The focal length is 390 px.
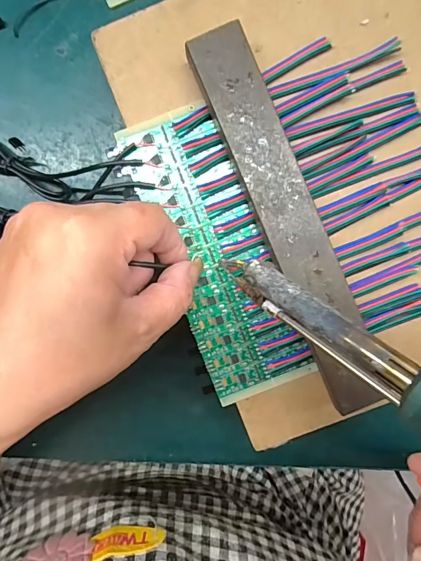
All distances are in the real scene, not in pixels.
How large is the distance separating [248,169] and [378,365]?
11.3 cm

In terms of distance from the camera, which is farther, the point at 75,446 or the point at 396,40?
the point at 75,446

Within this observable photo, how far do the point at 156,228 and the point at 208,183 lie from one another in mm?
57

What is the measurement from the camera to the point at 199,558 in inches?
7.58

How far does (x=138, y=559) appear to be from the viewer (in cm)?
18.1

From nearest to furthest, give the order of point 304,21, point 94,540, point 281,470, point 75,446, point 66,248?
point 66,248, point 94,540, point 304,21, point 75,446, point 281,470

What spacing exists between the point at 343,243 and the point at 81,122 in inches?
7.22

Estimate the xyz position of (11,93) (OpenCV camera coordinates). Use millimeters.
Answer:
(-131, -123, 256)

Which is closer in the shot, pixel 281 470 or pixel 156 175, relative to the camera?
pixel 156 175

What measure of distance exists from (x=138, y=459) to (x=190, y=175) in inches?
7.56

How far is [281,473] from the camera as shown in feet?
1.109

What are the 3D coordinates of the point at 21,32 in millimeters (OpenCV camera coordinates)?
(-122, -160, 251)

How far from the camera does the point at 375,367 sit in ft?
0.479

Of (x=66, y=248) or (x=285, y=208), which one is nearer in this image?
(x=66, y=248)

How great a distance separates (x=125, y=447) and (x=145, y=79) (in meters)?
0.234

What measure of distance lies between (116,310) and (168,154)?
0.333 ft

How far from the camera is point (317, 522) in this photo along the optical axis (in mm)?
333

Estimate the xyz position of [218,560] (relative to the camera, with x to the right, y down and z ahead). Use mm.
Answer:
(4, 141, 196)

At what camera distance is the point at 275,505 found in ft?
0.995

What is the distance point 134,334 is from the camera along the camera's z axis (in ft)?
0.555

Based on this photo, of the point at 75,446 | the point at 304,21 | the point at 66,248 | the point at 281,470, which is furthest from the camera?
the point at 281,470

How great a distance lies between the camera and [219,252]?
22.1 centimetres

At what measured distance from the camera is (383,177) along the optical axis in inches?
8.52
